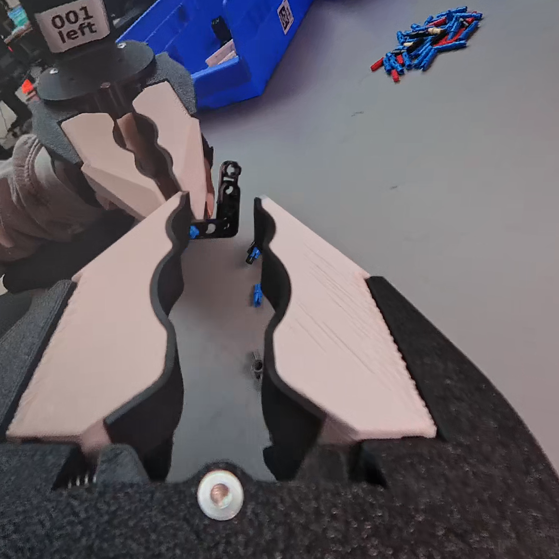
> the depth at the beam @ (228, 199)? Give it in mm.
161 mm
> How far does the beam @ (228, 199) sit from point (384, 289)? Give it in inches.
3.4 in
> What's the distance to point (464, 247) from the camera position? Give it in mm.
216 mm
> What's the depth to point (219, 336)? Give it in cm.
24.2 cm
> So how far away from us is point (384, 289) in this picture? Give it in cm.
9.7 cm
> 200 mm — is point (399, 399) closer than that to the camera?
yes
